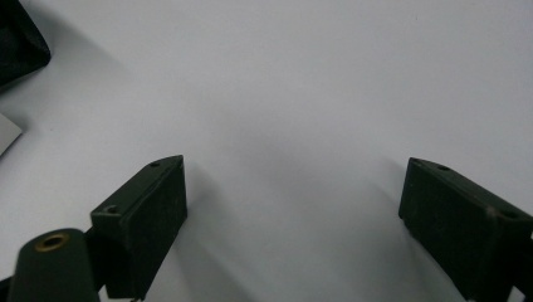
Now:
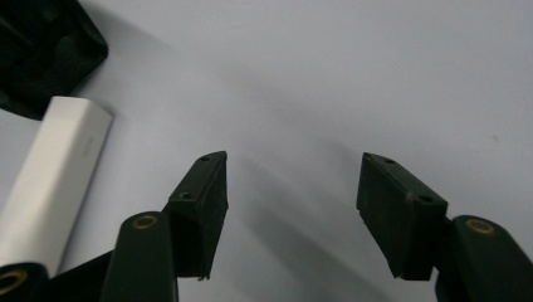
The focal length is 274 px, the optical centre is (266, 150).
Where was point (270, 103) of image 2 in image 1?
[216, 139]
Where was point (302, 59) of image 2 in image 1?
[263, 95]
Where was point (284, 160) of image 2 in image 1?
[218, 210]
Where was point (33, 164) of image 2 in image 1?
out of view
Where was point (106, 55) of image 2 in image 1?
[45, 64]
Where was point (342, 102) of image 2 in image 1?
[302, 148]
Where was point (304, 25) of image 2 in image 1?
[273, 62]
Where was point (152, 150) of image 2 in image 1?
[57, 176]
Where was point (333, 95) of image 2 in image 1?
[293, 138]
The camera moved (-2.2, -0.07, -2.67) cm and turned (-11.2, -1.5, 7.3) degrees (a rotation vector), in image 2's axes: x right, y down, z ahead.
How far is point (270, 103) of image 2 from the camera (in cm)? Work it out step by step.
Same point in image 1: (216, 139)
Lens distortion: small
Without the rotation = (216, 139) rotated by (11.2, 1.5, -7.3) degrees = (218, 91)
Parallax in x = 218 - 270 = -52 px
Pixels from centre = 218 - 266 = -48 px
Depth = (focal length · move right - pixels from centre · move ahead) / parallax = (274 · (-2.2) - (-48) · (-2.67)) / (-52) = (-602.8 - 128.16) / (-52) = -730.96 / (-52) = 14.1 cm
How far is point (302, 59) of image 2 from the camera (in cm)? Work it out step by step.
Same point in image 1: (263, 95)
Lens distortion: small
Without the rotation = (263, 95) rotated by (11.2, 1.5, -7.3) degrees = (259, 37)
Parallax in x = 259 - 302 = -43 px
Pixels from centre = 259 - 266 = -7 px
Depth = (focal length · move right - pixels from centre · move ahead) / parallax = (274 · (-2.2) - (-7) · (-2.67)) / (-43) = (-602.8 - 18.69) / (-43) = -621.49 / (-43) = 14.5 cm
